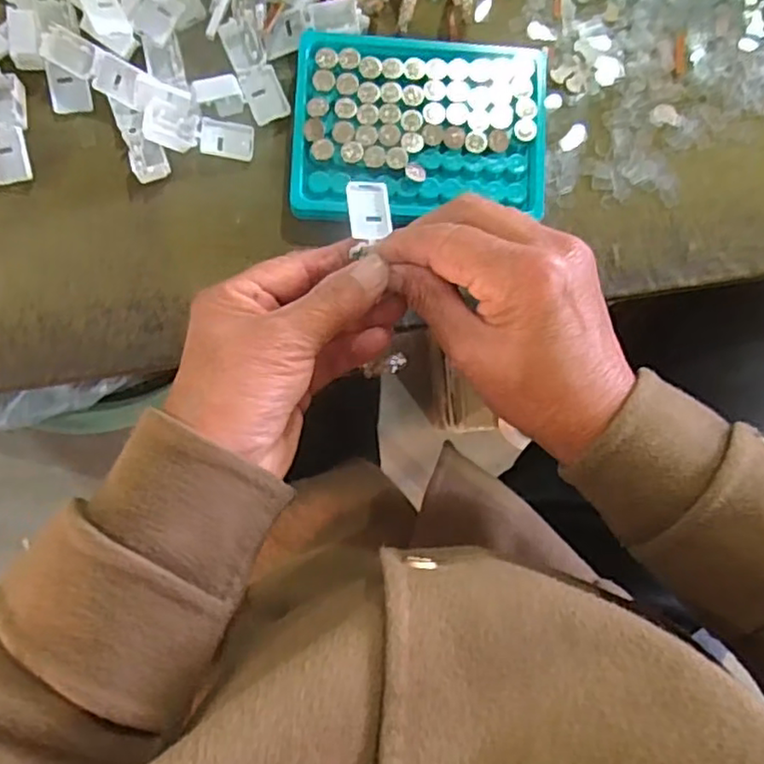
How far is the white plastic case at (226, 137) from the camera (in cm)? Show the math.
Edges: (198, 134), (254, 145)
Real size ~ 3.0 cm
Size in pixels = sqrt((254 - 198)**2 + (145 - 134)**2) = 57 px
Focal length ~ 650 px
Depth = focal length * real size / size in pixels = 650 * 3.0 / 57 = 34.2 cm
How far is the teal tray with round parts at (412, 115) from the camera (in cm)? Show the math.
Edges: (292, 128), (545, 128)
Real size ~ 13.3 cm
Size in pixels = 545 - 292 = 253 px
Depth = focal length * real size / size in pixels = 650 * 13.3 / 253 = 34.2 cm
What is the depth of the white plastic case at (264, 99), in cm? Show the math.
Edges: (252, 68), (275, 120)
Real size ~ 3.0 cm
Size in pixels = sqrt((275 - 252)**2 + (120 - 68)**2) = 57 px
Depth = focal length * real size / size in pixels = 650 * 3.0 / 57 = 34.2 cm
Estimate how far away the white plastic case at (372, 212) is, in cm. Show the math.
Edges: (362, 181), (371, 243)
Real size ~ 2.9 cm
Size in pixels = sqrt((371 - 362)**2 + (243 - 181)**2) = 63 px
Depth = focal length * real size / size in pixels = 650 * 2.9 / 63 = 29.9 cm
